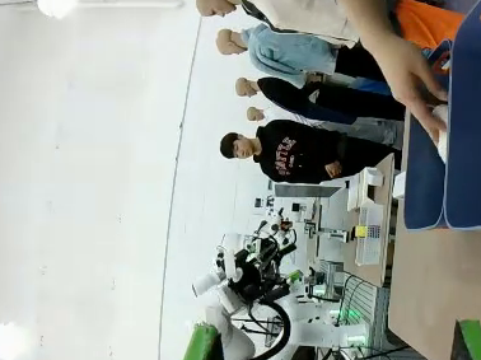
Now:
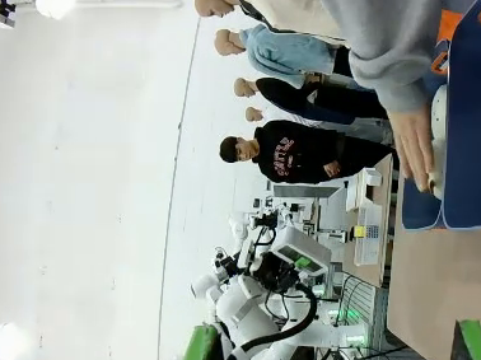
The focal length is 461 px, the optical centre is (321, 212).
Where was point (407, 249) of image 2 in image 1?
[409, 249]
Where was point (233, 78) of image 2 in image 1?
[234, 77]
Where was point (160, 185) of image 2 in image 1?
[161, 184]
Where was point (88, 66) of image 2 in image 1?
[89, 66]
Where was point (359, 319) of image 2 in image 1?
[360, 319]
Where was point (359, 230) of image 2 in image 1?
[360, 230]
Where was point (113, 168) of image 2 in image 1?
[114, 168]
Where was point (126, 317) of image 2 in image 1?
[127, 316]
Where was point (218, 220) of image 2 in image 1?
[218, 220]
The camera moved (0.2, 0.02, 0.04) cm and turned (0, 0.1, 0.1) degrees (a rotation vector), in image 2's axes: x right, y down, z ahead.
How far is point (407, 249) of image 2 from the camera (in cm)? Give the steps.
Same point in image 1: (409, 249)
Lens distortion: small
With the camera's turn undone = (409, 249) rotated by (0, -0.1, -0.1) degrees = (408, 249)
Shift in x = 408 - 407 = 1 px, too small to triangulate
Depth by eye ≈ 106.0 cm
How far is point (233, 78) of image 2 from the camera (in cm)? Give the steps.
Same point in image 1: (234, 77)
Lens distortion: too large to triangulate
Depth by eye ≈ 461.5 cm
